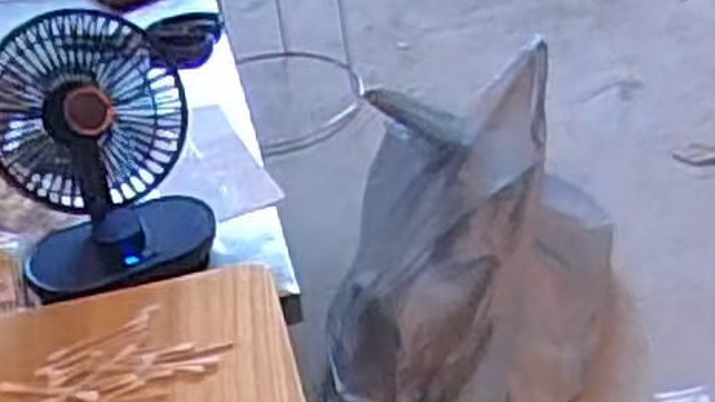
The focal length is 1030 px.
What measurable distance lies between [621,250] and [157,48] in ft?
2.394

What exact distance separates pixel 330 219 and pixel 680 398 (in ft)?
1.955

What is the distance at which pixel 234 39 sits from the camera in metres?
2.133

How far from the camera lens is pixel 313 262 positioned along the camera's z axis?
1554mm

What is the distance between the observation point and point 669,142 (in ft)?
5.565

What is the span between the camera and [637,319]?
4.409 ft

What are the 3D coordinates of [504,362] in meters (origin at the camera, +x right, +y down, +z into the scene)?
(0.177, 0.195, 1.232)

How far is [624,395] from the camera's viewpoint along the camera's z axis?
4.157 ft

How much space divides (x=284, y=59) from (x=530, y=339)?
3.194 feet

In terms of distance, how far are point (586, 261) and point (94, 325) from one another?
77.2 cm

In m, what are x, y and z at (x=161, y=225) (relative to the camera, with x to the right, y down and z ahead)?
(-0.160, 0.020, 0.845)

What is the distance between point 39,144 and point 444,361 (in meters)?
0.592

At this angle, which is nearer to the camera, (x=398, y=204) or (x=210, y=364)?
(x=210, y=364)

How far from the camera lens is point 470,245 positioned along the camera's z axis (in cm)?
121.6

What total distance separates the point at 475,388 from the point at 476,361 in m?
0.034

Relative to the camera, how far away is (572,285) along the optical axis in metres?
1.309

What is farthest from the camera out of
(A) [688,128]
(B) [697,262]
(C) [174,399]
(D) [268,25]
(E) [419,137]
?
(D) [268,25]

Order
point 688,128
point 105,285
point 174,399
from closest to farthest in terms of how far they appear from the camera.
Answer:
1. point 174,399
2. point 105,285
3. point 688,128

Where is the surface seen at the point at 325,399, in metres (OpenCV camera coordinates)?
(-0.039, 0.244, 1.259)

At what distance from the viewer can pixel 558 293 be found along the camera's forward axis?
129.8 cm

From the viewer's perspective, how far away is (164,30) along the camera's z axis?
3.756 ft

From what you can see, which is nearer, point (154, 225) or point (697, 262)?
point (154, 225)
